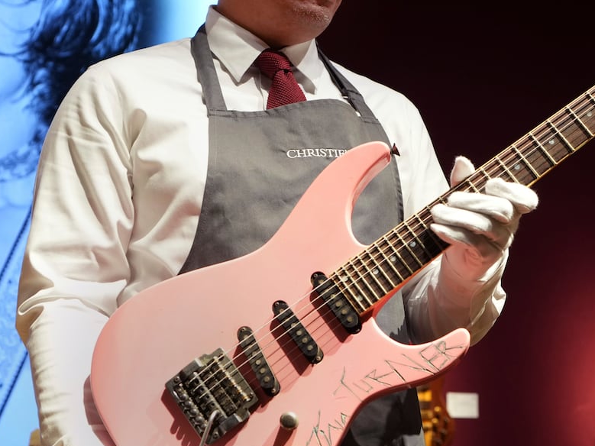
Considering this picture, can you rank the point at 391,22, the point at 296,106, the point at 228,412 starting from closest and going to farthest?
the point at 228,412 < the point at 296,106 < the point at 391,22

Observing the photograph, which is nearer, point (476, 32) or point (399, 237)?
point (399, 237)

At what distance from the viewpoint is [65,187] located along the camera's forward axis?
1302mm

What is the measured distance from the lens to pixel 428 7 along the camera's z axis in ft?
11.7

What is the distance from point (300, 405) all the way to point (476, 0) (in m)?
2.79

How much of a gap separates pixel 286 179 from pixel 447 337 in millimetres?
342

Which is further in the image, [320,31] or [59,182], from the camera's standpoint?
[320,31]

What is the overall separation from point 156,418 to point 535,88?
9.36 feet

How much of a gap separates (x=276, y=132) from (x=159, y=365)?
0.42m

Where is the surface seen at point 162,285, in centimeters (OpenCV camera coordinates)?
(-18, 8, 122)

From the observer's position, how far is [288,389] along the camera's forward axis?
47.1 inches

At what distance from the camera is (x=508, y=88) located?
363 cm

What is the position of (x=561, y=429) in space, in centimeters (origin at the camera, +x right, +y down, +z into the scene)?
(100, 78, 352)

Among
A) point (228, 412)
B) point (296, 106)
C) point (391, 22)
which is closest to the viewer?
point (228, 412)

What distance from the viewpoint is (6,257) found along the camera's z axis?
9.19 feet

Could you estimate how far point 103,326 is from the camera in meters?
1.22

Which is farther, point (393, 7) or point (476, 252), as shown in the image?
point (393, 7)

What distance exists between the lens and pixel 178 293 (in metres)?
1.22

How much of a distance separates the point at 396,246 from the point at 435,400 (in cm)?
207

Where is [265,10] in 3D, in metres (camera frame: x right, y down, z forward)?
(-0.05, -0.35, 1.53)

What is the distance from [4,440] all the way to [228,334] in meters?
1.76

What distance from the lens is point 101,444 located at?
3.74 ft

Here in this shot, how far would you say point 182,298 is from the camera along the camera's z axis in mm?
1216
